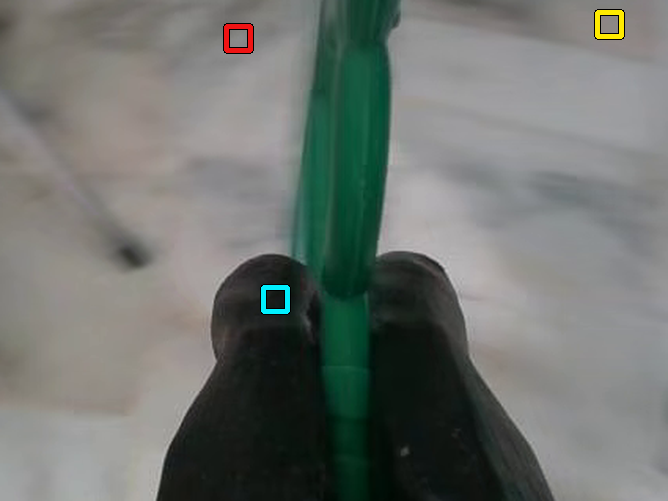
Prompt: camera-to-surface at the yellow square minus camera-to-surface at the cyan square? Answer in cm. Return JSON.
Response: {"estimate_cm": 75.0}

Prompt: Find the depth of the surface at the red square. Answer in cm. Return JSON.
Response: {"estimate_cm": 83.1}

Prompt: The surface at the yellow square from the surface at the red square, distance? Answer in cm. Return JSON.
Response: {"estimate_cm": 47.1}

